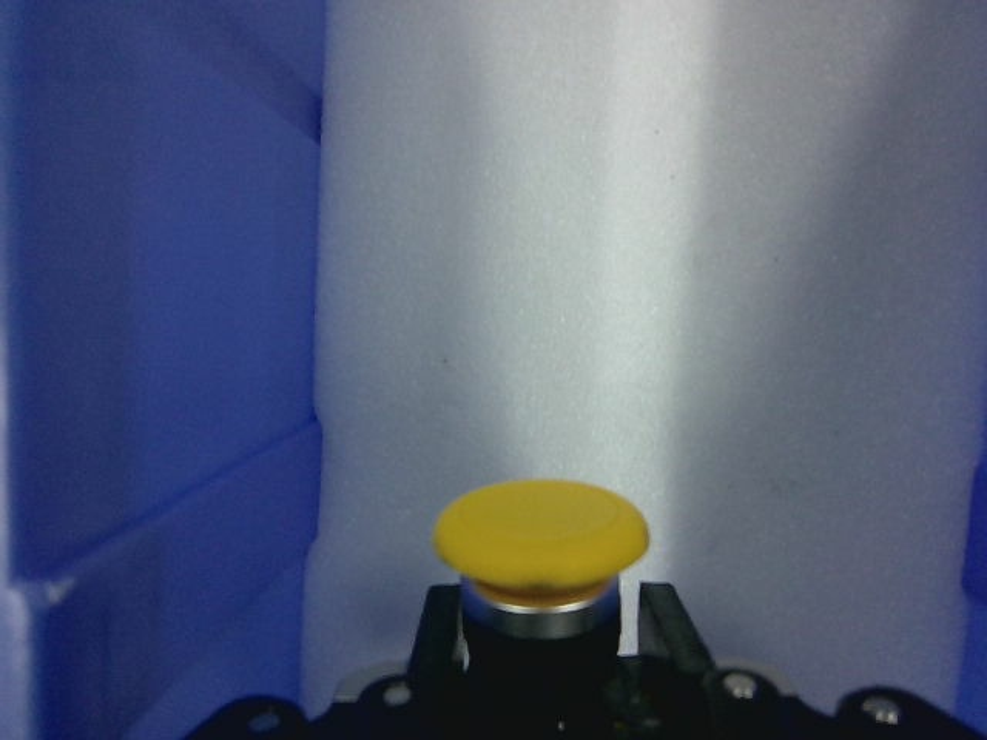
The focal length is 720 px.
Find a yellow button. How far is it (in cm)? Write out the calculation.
Position in the image: (535, 538)
Endpoints: (434, 540), (646, 540)
Size in pixels = 646 - 434 = 212 px
True size: about 4.3 cm
Distance = focal length * true size / size in pixels = 720 * 4.3 / 212 = 14.6 cm
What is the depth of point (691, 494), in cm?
18.9
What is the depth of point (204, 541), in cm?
13.0
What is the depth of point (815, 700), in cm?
19.2
